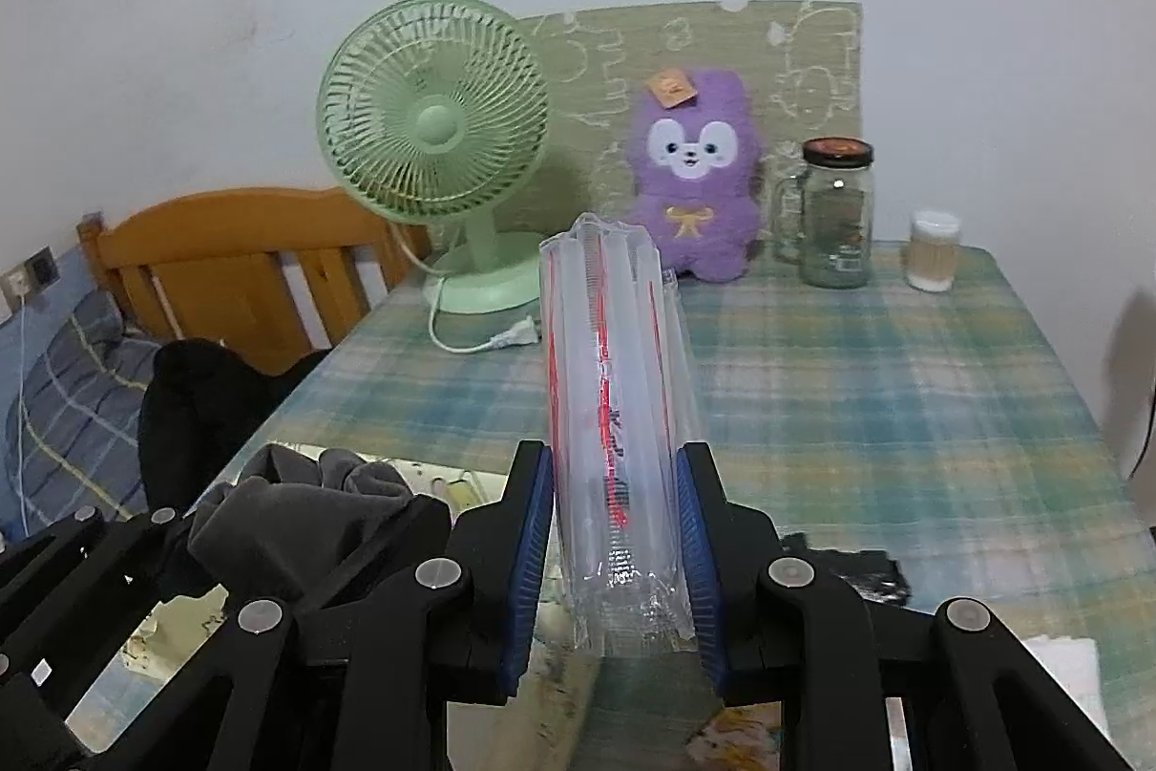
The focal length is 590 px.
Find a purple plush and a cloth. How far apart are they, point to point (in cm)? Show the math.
Purple plush: at (692, 157), depth ≈ 56.5 cm
Cloth: at (268, 537), depth ≈ 9.8 cm
Gap in the image plane ≈ 24.9 cm
Depth gap = 56.5 - 9.8 = 46.7 cm
Distance = √(gap in the image plane² + depth gap²) = √(24.9² + 46.7²) = 52.9 cm
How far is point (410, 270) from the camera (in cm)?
76.2
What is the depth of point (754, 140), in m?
0.574
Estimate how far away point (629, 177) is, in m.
0.677
